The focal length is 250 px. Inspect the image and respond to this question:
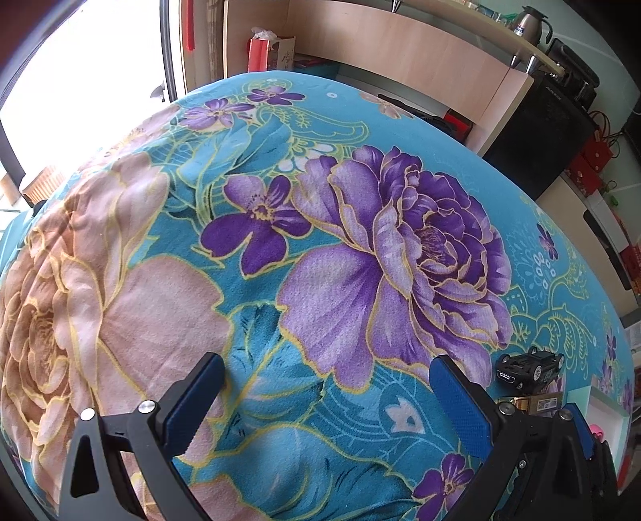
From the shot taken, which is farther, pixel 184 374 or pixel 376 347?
pixel 376 347

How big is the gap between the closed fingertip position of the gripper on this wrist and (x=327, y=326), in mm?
12

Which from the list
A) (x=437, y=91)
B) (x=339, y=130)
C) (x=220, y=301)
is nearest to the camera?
(x=220, y=301)

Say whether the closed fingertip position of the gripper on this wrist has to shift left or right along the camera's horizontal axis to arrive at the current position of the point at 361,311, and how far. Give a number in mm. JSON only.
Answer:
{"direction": "right", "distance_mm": 20}

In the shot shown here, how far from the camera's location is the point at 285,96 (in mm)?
225

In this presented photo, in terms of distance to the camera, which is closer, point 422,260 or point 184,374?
point 184,374

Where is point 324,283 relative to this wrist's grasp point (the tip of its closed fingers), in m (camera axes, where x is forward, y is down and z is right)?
(0.007, -0.035, 0.000)

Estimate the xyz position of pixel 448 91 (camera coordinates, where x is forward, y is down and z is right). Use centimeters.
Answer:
(81.5, -93.6, 60.4)

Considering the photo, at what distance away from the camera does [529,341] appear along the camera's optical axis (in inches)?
5.83

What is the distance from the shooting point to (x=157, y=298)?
0.368ft

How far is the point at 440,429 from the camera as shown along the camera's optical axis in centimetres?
11.1

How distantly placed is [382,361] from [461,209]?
156mm

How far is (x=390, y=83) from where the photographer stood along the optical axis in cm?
104.6

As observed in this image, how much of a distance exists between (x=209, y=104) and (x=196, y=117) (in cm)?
3.4

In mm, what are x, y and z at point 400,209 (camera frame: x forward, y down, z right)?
(173, -55, 56)

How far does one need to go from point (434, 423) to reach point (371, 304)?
3.14 inches

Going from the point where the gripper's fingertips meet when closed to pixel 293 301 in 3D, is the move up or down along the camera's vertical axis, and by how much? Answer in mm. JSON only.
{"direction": "up", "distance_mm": 25}

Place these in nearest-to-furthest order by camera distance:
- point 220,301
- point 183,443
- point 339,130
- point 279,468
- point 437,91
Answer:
1. point 183,443
2. point 279,468
3. point 220,301
4. point 339,130
5. point 437,91

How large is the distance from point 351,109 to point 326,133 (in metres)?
0.074

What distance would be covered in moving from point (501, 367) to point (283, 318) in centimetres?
14.3

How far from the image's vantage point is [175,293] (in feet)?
0.380

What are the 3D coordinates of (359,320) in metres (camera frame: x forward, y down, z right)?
(0.131, 0.020, 0.018)

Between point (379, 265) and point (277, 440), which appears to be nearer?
point (277, 440)

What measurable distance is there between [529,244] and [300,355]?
250 millimetres

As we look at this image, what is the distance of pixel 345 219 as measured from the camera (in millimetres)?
158

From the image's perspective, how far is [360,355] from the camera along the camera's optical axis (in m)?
0.124

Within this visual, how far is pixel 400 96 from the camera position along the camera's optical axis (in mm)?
1087
